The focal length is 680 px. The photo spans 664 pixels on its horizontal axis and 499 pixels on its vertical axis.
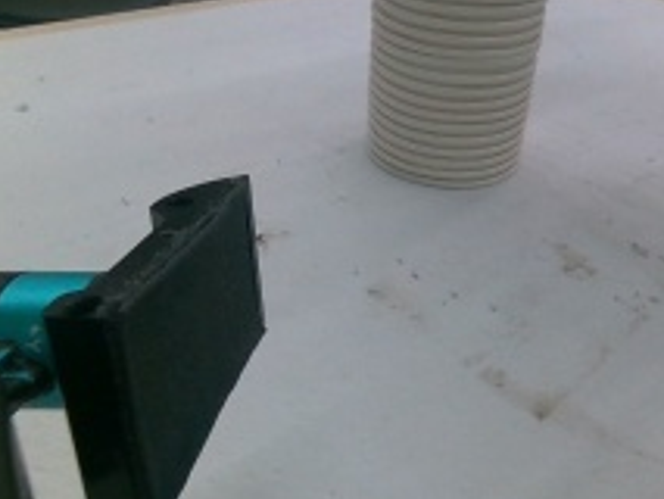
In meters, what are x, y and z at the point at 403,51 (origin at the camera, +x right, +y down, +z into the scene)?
(0.028, -0.078, 0.263)

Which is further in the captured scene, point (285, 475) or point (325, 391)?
point (325, 391)

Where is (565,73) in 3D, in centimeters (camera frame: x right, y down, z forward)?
(14.5, -11.0, 40.0)

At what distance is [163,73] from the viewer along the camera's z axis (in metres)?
0.379

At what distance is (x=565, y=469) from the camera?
174mm

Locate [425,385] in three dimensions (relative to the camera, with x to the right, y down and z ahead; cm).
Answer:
(2.8, 4.0, 19.9)

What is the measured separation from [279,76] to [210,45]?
60 millimetres

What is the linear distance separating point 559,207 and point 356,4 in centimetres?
28.0

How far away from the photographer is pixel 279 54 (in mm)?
405

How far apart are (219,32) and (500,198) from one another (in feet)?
0.773

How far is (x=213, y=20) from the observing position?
450 mm

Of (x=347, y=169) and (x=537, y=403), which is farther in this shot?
(x=347, y=169)

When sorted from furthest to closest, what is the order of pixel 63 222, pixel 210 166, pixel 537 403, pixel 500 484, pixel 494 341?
1. pixel 210 166
2. pixel 63 222
3. pixel 494 341
4. pixel 537 403
5. pixel 500 484

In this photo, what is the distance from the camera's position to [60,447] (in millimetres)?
186

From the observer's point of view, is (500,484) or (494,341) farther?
(494,341)

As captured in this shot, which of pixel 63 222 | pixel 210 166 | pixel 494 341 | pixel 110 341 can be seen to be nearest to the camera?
pixel 110 341

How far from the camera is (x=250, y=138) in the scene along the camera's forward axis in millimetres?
320

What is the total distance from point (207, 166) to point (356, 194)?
66 millimetres

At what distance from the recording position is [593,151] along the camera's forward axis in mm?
317

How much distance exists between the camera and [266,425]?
0.189 meters

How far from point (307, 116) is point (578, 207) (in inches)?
5.56

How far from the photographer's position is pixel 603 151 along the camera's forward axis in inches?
12.59

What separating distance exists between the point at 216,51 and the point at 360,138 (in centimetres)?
13.2
